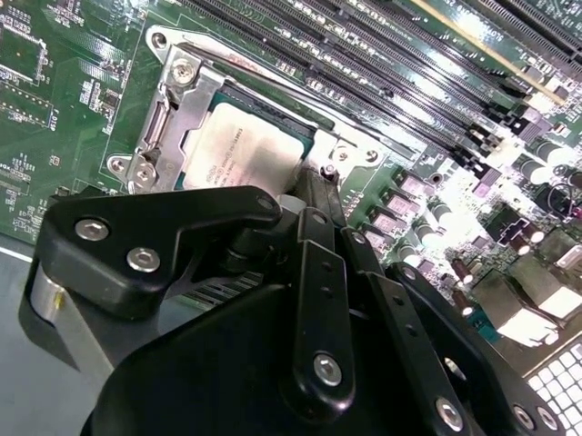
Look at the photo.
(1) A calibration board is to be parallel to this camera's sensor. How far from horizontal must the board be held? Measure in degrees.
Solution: 29
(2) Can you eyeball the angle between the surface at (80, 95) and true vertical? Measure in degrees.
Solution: 87
